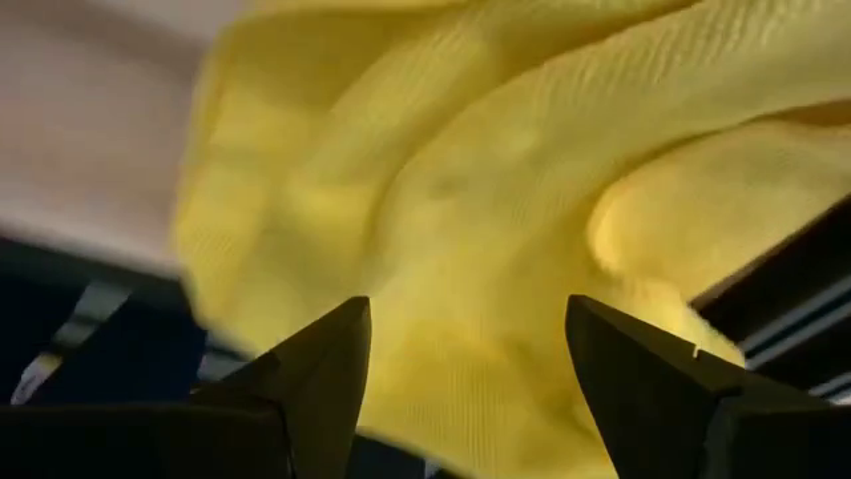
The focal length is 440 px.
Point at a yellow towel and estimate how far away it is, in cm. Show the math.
Position in the image: (533, 200)
Opposite edges: (176, 239), (783, 239)
Span in pixels = 783 - 176 = 607 px
Actual span: about 21.4 cm
Distance = focal length * actual span / span in pixels = 440 * 21.4 / 607 = 15.5 cm
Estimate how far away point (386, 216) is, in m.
0.140
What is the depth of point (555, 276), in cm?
16.2
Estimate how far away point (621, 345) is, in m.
0.081
